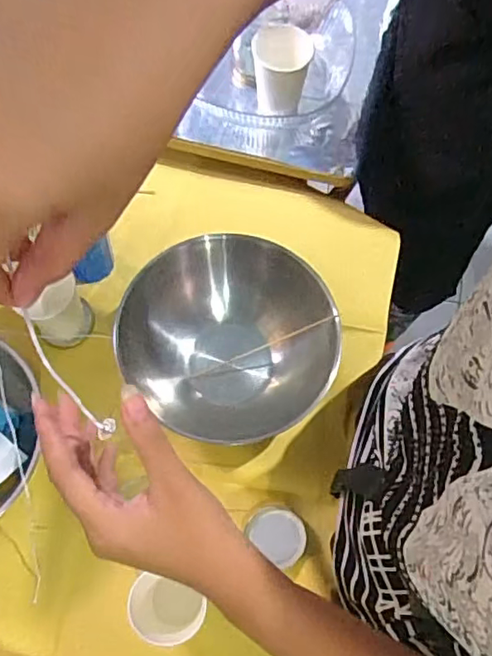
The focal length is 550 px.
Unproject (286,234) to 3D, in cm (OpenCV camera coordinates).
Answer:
(5.6, -11.4, 76.3)

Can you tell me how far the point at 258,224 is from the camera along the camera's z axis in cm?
77.0

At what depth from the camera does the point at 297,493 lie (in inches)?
24.24

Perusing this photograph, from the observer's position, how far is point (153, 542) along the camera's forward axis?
0.288m

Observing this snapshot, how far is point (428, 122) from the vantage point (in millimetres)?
813

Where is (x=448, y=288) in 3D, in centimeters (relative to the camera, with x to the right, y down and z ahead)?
(39.5, -6.3, 107.8)

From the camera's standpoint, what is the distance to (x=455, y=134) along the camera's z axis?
32.59 inches

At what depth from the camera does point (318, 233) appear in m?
0.764

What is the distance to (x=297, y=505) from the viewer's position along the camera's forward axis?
61.3cm

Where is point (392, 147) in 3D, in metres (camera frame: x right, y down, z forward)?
(0.221, -0.257, 0.867)

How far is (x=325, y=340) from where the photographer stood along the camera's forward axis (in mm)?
611

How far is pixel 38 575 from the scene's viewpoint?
22.71 inches
